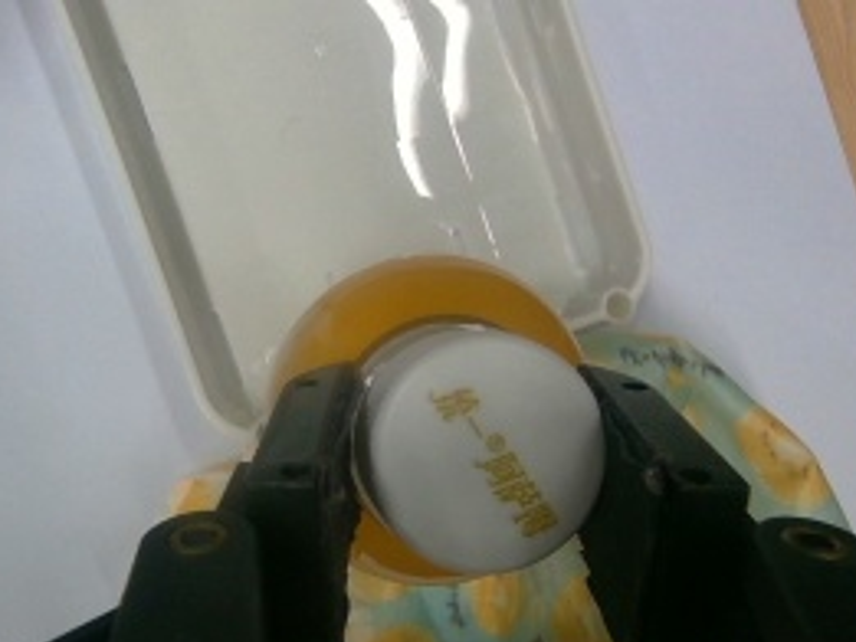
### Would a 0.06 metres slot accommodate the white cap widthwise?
Yes

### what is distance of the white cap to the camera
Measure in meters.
From the viewpoint of this photo, the white cap is 0.092 metres away.

